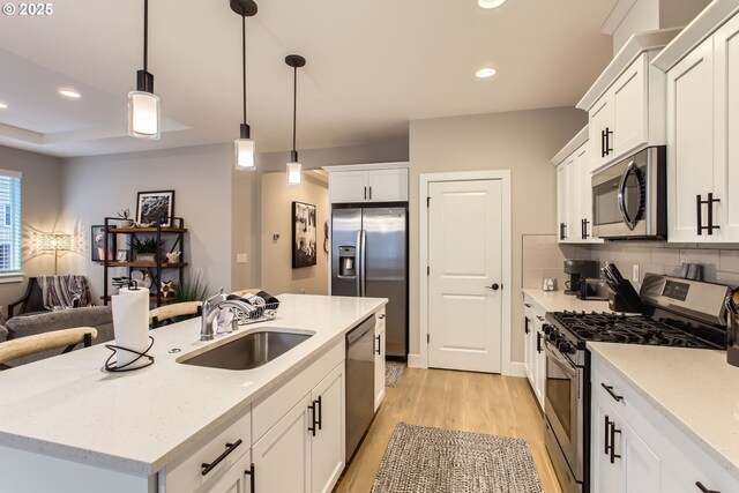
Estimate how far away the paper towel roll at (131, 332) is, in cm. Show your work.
Opposite edges: (123, 288), (126, 364)
Real size ≈ 27.8 cm
Apparent size = √((126 - 123)² + (364 - 288)²) = 76 px
Focal length ≈ 350 px
Distance from the camera = focal length × real size / apparent size = 350 × 27.8 / 76 = 128.0 cm
